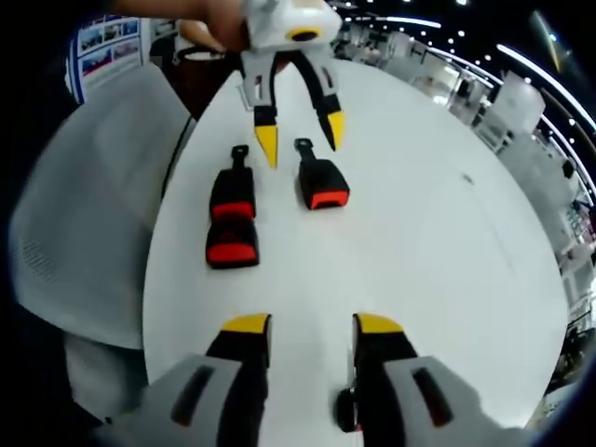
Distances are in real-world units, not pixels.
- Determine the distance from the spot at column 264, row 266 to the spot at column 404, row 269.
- about 155 mm
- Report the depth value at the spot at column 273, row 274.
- about 187 mm
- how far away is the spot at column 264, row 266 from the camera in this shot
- about 190 mm
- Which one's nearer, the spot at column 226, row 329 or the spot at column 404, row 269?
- the spot at column 226, row 329
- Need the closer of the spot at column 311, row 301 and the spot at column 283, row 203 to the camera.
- the spot at column 311, row 301
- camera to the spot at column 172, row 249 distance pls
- about 187 mm
